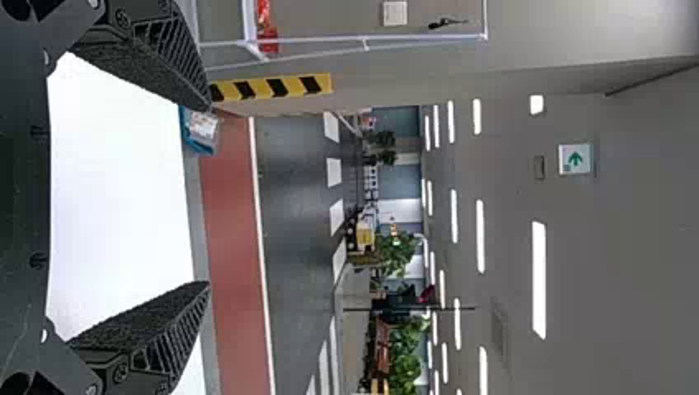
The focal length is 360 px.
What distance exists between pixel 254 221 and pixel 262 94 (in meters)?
1.260

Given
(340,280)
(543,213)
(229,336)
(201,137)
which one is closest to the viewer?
(201,137)

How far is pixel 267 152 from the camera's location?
3.357 meters

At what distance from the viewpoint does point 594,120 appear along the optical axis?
2731 mm

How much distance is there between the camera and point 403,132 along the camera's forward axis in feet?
40.831

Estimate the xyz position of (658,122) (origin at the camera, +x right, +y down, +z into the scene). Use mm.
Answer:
(1829, -436, 2093)

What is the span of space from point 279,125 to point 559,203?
9.460 feet

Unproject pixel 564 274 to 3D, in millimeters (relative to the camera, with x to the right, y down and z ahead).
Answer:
(2012, 733, 3319)

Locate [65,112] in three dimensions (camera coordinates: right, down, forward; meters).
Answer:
(-0.257, -0.075, 0.319)

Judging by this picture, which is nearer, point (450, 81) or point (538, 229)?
point (450, 81)

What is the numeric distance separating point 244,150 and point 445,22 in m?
1.787

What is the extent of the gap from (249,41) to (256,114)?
3.598 ft

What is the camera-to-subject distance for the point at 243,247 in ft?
8.843

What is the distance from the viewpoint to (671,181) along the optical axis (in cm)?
202.5

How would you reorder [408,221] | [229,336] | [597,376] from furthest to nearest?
[408,221]
[597,376]
[229,336]

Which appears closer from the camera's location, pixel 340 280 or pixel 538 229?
pixel 538 229

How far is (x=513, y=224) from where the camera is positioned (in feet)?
15.277

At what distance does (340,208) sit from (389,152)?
5.181 m

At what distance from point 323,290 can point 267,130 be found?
3164 millimetres

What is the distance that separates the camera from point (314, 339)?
4.804 metres

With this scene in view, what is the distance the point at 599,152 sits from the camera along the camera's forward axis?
2688mm

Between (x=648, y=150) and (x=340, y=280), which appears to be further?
(x=340, y=280)

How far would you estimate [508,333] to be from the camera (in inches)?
196.83
